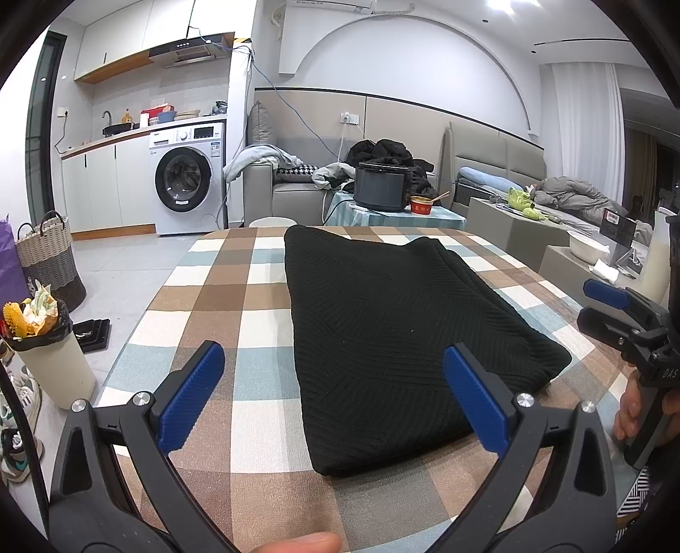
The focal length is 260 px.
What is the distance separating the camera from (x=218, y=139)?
72.96 inches

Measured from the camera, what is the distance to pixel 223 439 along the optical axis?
0.524ft

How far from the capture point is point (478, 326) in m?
0.272

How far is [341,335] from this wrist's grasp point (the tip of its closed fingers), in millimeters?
130

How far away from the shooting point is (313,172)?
2.049 metres

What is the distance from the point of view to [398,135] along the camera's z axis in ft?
8.441

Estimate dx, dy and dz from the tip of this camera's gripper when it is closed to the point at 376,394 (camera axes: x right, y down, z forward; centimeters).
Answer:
(3.7, 6.4, 6.2)

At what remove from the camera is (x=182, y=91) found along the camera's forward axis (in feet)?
6.553

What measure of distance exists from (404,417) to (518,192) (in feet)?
4.325

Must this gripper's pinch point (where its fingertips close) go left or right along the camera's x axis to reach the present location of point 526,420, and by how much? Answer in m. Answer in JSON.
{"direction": "right", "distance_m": 0.062}

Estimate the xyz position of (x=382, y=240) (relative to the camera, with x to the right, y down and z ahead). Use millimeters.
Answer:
(124, -76, 616)

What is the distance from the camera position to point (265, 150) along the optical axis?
1.794 metres

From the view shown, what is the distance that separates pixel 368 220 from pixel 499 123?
310.9 cm

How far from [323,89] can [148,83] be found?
2.063m

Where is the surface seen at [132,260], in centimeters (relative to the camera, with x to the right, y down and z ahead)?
(-155.5, -8.5, 163.3)

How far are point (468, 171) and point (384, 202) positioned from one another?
2.027 meters

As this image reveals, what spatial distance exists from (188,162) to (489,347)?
92.46 inches

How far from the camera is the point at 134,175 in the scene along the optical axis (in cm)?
188.4

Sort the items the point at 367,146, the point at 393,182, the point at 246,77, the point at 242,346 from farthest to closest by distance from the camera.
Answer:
1. the point at 367,146
2. the point at 246,77
3. the point at 393,182
4. the point at 242,346

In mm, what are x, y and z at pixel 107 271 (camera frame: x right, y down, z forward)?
(-1686, -1, 1451)

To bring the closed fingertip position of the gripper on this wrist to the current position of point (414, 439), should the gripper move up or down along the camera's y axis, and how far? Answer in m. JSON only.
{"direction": "down", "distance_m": 0.083}

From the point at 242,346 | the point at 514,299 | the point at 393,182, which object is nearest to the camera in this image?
the point at 242,346

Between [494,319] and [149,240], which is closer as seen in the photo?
[494,319]

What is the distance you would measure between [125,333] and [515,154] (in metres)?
4.454

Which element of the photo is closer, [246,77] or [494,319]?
[494,319]

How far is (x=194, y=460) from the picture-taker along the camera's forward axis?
13.7 cm
